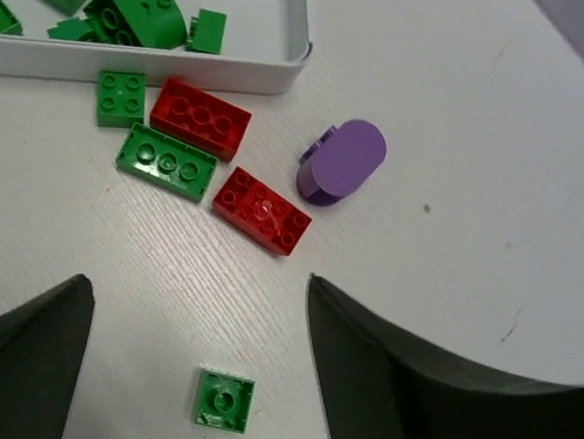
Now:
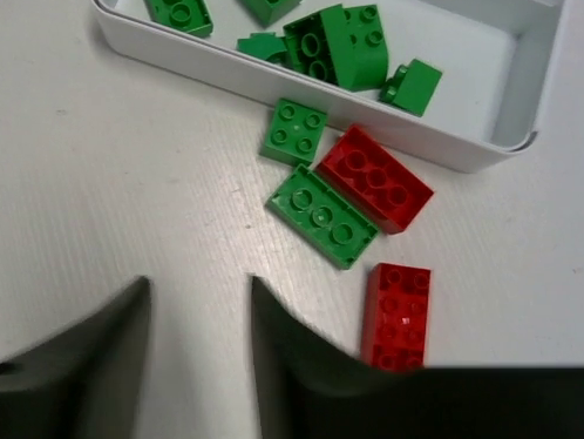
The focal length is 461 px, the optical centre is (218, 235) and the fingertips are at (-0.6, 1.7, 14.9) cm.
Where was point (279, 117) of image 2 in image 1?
[103, 87]
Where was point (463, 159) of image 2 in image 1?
[269, 81]
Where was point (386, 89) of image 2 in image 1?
[187, 41]
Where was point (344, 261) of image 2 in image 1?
[198, 193]
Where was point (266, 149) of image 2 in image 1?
[101, 118]
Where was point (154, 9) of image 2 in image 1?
out of view
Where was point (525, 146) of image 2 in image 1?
[308, 54]
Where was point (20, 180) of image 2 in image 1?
out of view
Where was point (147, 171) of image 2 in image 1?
[0, 168]
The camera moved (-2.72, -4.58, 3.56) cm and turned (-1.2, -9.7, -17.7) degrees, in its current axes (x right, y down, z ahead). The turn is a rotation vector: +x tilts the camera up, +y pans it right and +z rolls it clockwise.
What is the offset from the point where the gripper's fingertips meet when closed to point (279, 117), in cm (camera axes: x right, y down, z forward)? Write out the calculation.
Same point in image 1: (103, 87)
Lens distortion: small
Corrected for the turn = (103, 87) rotated by (1.2, 9.7, 17.7) degrees = (232, 63)
Shift in y = 63 - 117 = -54 px
Pixels from centre = 63 - 235 = -172 px
Depth = (focal length · move down - pixels from centre · move ahead) / shift = (461 · (-4.58) - (-172) · 3.56) / (-54) = (-2111.38 - (-612.32)) / (-54) = -1499.06 / (-54) = 27.8 cm
Right of the camera = (x - centre x) · depth / focal length = (279 - 218) · 27.8 / 461 = 3.7 cm
Down from the camera = (y - centre y) · depth / focal length = (117 - 235) · 27.8 / 461 = -7.1 cm
From the fingertips = (right, down, depth) - fingertips = (3.7, -7.1, 27.8) - (-0.6, 1.7, 14.9) = (4.3, -8.8, 12.9) cm
Would the fingertips close on that exact spot? no
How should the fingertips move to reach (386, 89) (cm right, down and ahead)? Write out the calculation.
Same point in image 1: (187, 41)
Lens distortion: small
Corrected for the turn = (187, 41) rotated by (1.2, 9.7, 17.7) degrees = (328, 39)
Shift in x = 328 - 386 = -58 px
Pixels from centre = 328 - 218 = 110 px
Depth = (focal length · move right - pixels from centre · move ahead) / shift = (461 · (-2.72) - 110 · 3.56) / (-58) = (-1253.92 - 391.6) / (-58) = -1645.52 / (-58) = 28.4 cm
Right of the camera = (x - centre x) · depth / focal length = (386 - 218) · 28.4 / 461 = 10.3 cm
Down from the camera = (y - centre y) · depth / focal length = (89 - 235) · 28.4 / 461 = -9.0 cm
From the fingertips = (right, down, depth) - fingertips = (10.3, -9.0, 28.4) - (-0.6, 1.7, 14.9) = (10.9, -10.7, 13.5) cm
Would the fingertips close on that exact spot? no
